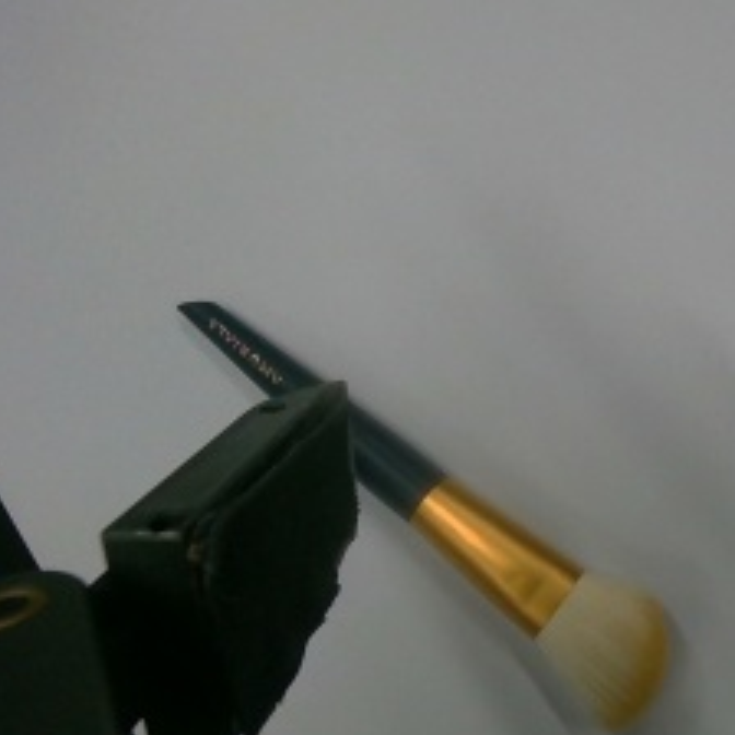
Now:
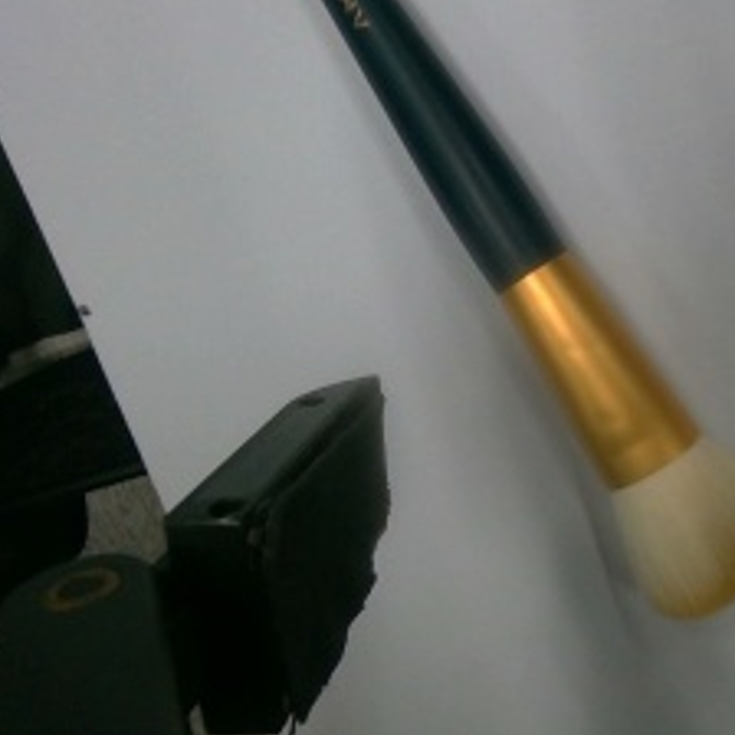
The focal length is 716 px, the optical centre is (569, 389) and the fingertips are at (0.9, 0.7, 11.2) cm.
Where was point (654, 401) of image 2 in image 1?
[540, 556]
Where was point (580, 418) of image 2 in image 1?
[490, 585]
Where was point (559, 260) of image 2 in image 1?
[443, 484]
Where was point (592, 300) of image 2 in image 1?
[473, 500]
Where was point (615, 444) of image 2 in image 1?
[522, 595]
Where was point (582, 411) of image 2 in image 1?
[489, 579]
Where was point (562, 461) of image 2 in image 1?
[493, 637]
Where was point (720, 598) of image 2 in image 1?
[645, 687]
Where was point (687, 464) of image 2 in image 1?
[581, 591]
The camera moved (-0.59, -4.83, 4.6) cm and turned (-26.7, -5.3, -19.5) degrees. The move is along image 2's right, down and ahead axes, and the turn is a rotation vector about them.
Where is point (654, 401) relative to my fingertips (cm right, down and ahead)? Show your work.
Match in image 1: (540, 556)
Lens distortion: small
Corrected for the turn = (540, 556) rotated by (26.7, 5.3, 19.5) degrees = (609, 214)
Shift in y = 214 - 401 = -187 px
Pixels from centre = 214 - 389 = -175 px
Depth = (focal length * move down - pixels from centre * move ahead) / shift = (716 * (-4.83) - (-175) * 4.6) / (-187) = (-3458.28 - (-805)) / (-187) = -2653.28 / (-187) = 14.2 cm
Right of the camera = (x - centre x) * depth / focal length = (654 - 569) * 14.2 / 716 = 1.7 cm
Down from the camera = (y - centre y) * depth / focal length = (401 - 389) * 14.2 / 716 = 0.2 cm
Offset = (right, down, depth) - fingertips = (1.7, 0.2, 14.2) - (0.9, 0.7, 11.2) = (0.8, -0.5, 3.0) cm
Between the fingers? no
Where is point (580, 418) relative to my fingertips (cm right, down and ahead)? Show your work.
Match in image 1: (490, 585)
Lens distortion: small
Corrected for the turn = (490, 585) rotated by (26.7, 5.3, 19.5) degrees = (554, 225)
Shift in y = 225 - 418 = -193 px
Pixels from centre = 225 - 389 = -164 px
Depth = (focal length * move down - pixels from centre * move ahead) / shift = (716 * (-4.83) - (-164) * 4.6) / (-193) = (-3458.28 - (-754.4)) / (-193) = -2703.88 / (-193) = 14.0 cm
Right of the camera = (x - centre x) * depth / focal length = (580 - 569) * 14.0 / 716 = 0.2 cm
Down from the camera = (y - centre y) * depth / focal length = (418 - 389) * 14.0 / 716 = 0.6 cm
Offset = (right, down, depth) - fingertips = (0.2, 0.6, 14.0) - (0.9, 0.7, 11.2) = (-0.7, -0.1, 2.8) cm
Between the fingers? no
